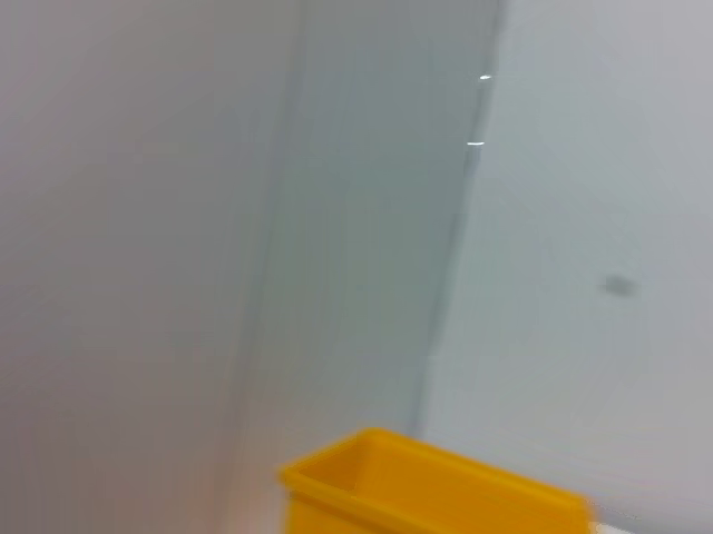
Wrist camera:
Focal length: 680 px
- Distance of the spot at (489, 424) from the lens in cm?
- Roughly 84.0 centimeters
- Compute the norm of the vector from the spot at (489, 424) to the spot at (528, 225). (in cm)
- Roughly 25.0 centimeters
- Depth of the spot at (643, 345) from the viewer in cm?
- Roughly 76.4 centimeters
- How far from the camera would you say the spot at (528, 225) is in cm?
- Roughly 81.6 centimeters
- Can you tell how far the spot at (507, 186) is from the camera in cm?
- Roughly 81.5 centimeters
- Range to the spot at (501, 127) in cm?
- Roughly 82.7 centimeters
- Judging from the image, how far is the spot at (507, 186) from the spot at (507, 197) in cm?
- Roughly 1.3 centimeters
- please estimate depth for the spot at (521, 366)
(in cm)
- Roughly 82.2 centimeters
